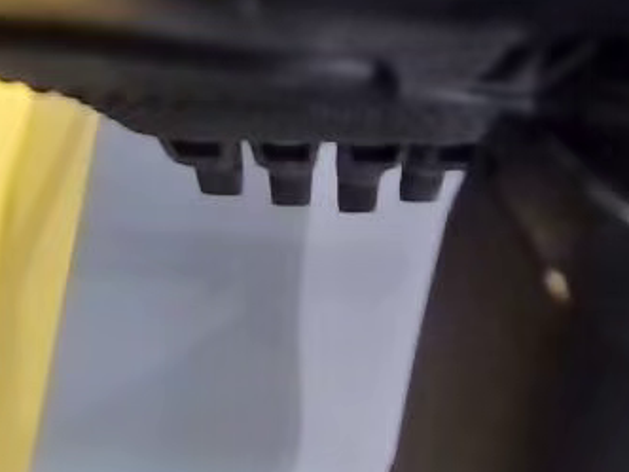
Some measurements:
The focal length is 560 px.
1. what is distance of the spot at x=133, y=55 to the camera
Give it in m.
0.056 meters, roughly.
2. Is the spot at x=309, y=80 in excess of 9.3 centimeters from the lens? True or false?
false
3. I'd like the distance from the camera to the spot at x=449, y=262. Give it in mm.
66 millimeters from the camera.
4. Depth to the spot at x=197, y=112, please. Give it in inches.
Roughly 2.8 inches from the viewpoint.
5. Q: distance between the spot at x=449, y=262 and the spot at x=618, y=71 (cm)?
They're about 2.6 centimeters apart.
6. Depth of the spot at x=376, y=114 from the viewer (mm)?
Estimated at 66 millimeters.
